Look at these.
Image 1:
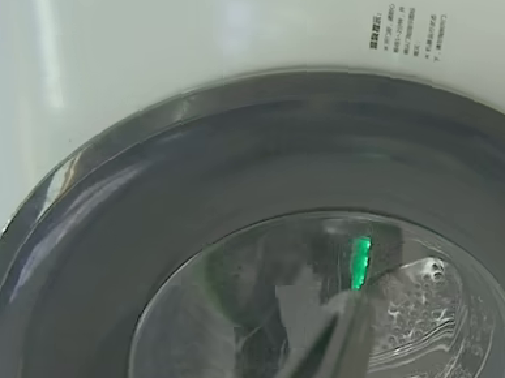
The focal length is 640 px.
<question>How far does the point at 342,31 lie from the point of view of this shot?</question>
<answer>roughly 417 mm</answer>
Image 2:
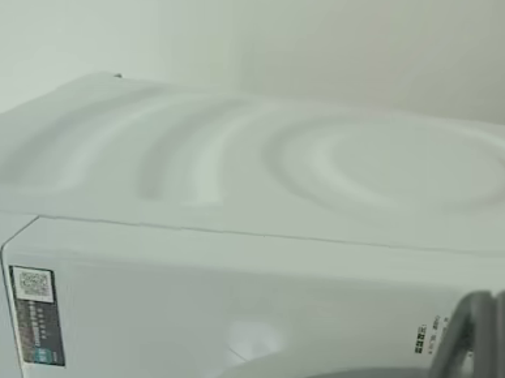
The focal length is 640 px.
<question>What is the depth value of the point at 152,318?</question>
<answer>roughly 412 mm</answer>
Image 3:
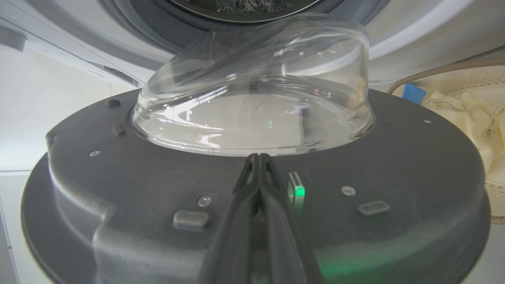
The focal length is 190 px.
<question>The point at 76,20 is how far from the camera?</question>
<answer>roughly 205 mm</answer>
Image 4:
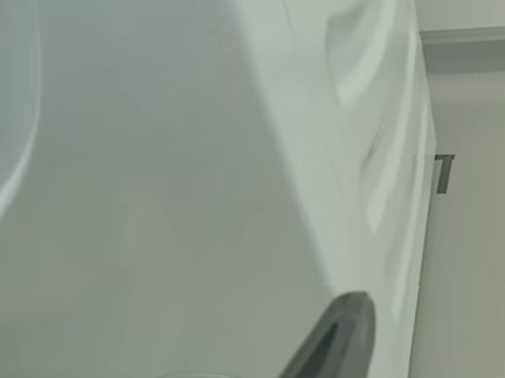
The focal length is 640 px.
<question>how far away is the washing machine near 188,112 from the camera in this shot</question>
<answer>roughly 315 mm</answer>
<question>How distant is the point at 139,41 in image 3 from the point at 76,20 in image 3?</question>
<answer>roughly 68 mm</answer>
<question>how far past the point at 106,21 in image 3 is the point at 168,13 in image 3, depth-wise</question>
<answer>roughly 46 mm</answer>
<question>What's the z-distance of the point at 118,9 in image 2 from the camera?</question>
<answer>roughly 1033 mm</answer>
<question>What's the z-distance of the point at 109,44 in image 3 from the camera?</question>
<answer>roughly 254 mm</answer>
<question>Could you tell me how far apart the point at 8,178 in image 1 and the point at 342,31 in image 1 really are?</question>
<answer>roughly 224 mm</answer>
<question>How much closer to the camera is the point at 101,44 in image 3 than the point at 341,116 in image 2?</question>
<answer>525 mm</answer>
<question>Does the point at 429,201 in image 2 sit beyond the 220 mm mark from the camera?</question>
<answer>yes</answer>
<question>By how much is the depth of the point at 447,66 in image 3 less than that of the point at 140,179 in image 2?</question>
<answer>191 mm</answer>
